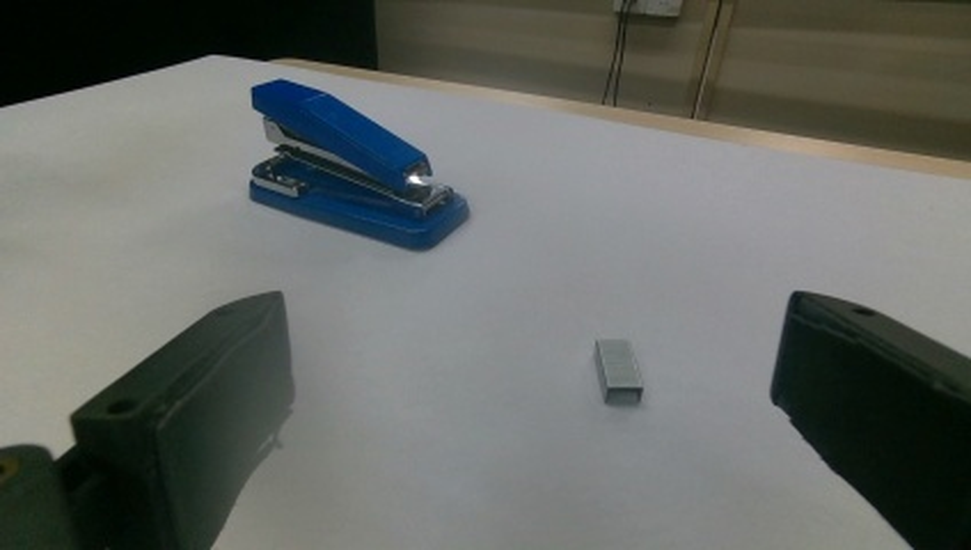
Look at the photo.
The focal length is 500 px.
So how far away from us is the stapler located at <344, 177> in this picture? Roughly is fine. Answer: From the lens, the stapler located at <344, 177> is about 27 cm away.
Looking at the stapler located at <344, 177>, how wide is it? Roughly is fine. Answer: Side to side, the width of the stapler located at <344, 177> is about 6 cm.
